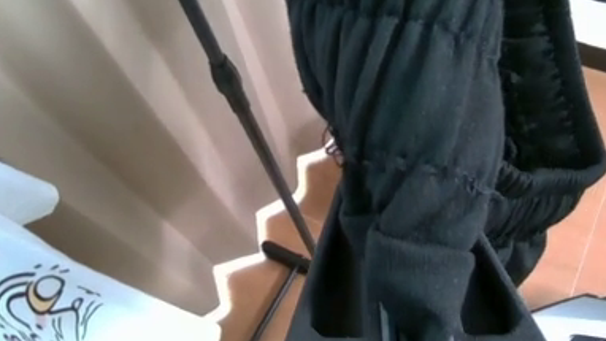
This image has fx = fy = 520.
Question: What distance is there between the spot at pixel (10, 37) and the spot at pixel (557, 306)? Answer in cm.
Answer: 91.5 cm

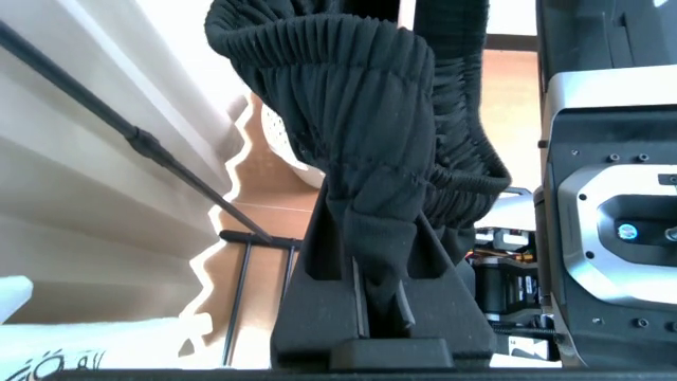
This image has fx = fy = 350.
Question: What distance is there between the spot at pixel (225, 107) and the spot at pixel (227, 233)? Answer in cm.
Answer: 46.0 cm

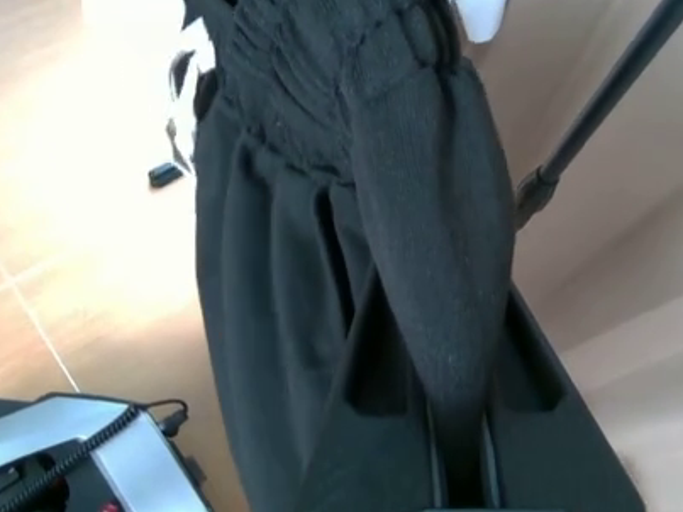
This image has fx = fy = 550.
Question: What distance is there between the spot at pixel (627, 363) and the spot at pixel (124, 99)? Answer in cm.
Answer: 142.4 cm

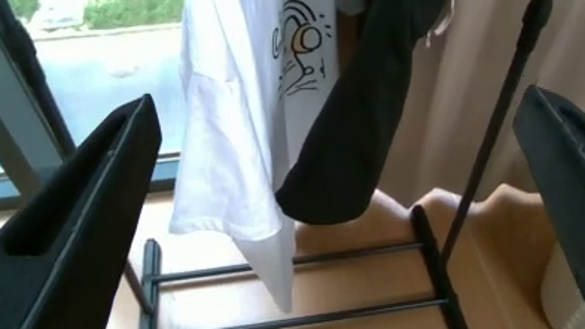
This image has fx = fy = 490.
Question: What distance is there between the spot at pixel (212, 37) and the spot at pixel (457, 161)? Answer in cm.
Answer: 105.9 cm

